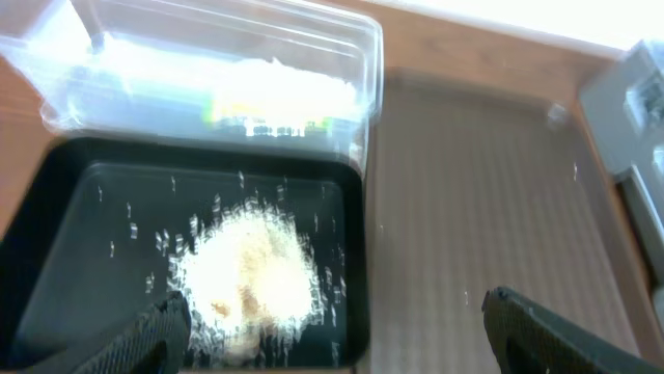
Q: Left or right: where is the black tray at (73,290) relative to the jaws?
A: Left.
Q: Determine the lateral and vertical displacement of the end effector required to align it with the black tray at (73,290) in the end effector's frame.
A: Left 20.5 cm / down 11.6 cm.
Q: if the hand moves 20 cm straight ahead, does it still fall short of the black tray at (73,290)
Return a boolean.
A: False
